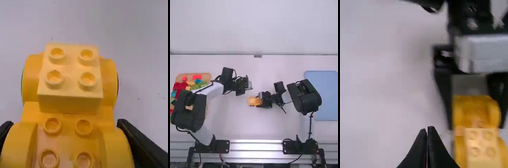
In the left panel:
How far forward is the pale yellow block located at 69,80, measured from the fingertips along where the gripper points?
0.6 cm
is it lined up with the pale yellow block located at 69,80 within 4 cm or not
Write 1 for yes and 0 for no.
1
